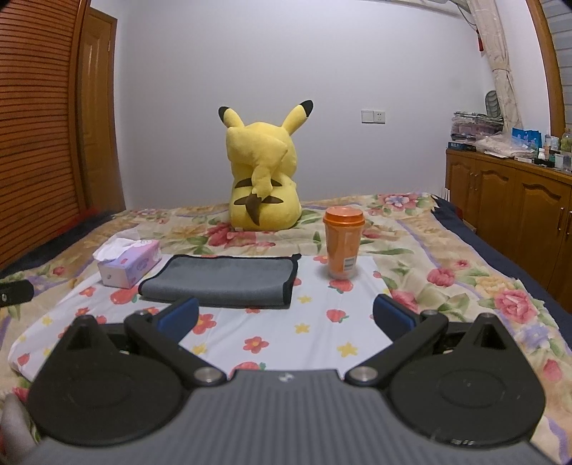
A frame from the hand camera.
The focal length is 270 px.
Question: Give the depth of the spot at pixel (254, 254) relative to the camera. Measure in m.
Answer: about 0.674 m

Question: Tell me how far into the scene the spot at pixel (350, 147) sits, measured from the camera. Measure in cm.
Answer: about 167.2 cm

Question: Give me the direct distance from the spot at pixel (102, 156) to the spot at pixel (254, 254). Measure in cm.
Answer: about 164.1 cm

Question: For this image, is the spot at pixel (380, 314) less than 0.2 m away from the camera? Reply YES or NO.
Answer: YES

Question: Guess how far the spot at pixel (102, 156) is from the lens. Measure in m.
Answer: about 1.521 m

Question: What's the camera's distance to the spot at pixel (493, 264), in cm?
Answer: about 52.4 cm

